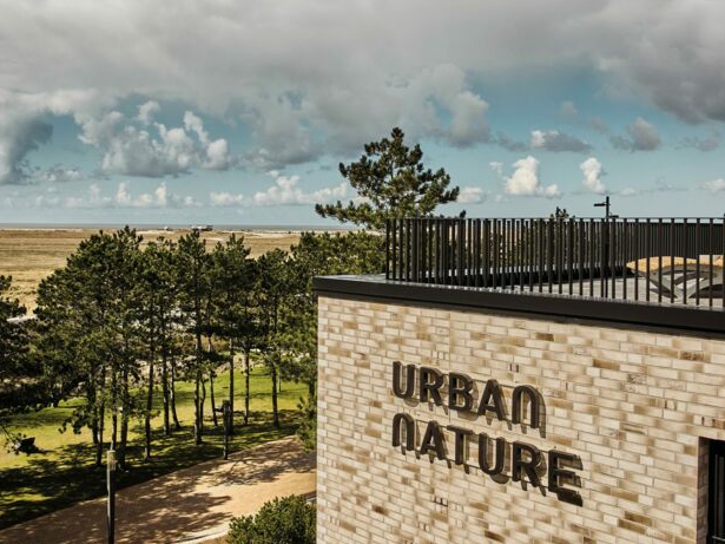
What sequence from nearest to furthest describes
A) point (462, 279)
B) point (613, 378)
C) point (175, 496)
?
point (613, 378), point (462, 279), point (175, 496)

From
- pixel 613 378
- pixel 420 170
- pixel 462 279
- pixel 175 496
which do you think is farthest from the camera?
pixel 420 170

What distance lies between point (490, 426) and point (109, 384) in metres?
22.0

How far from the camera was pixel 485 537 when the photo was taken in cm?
870

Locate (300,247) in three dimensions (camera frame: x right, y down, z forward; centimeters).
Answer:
(-352, -139, 3780)

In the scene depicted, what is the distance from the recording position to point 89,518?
22.6 m

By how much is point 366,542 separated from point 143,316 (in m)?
21.1

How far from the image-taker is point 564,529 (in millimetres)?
7949

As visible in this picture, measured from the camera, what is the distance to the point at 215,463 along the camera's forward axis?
2843 centimetres

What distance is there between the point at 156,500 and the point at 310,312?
8.97 meters

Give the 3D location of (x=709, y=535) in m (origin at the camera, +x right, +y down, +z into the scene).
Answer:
(3.66, 2.77, 7.10)

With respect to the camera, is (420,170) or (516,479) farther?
(420,170)

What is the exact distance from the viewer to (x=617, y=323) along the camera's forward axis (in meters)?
7.47

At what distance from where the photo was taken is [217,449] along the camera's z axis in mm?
30806

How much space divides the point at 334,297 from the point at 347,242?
18.1 m

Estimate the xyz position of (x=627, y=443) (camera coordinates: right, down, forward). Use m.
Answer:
(2.92, 1.88, 7.39)

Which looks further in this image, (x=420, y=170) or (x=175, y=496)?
(x=420, y=170)

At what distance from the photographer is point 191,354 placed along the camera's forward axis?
1244 inches

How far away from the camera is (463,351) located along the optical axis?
8942 millimetres

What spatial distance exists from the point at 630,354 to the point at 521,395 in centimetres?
149

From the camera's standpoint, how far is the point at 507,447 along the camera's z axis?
8488mm

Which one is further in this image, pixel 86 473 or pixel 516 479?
pixel 86 473

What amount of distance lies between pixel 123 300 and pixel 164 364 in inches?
143
